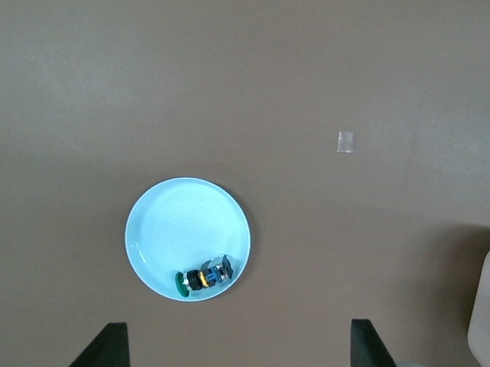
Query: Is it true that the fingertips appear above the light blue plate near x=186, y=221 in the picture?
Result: No.
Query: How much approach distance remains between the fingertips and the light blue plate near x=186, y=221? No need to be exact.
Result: Approx. 0.40 meters.
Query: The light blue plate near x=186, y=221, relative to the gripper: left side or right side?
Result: Should be left.
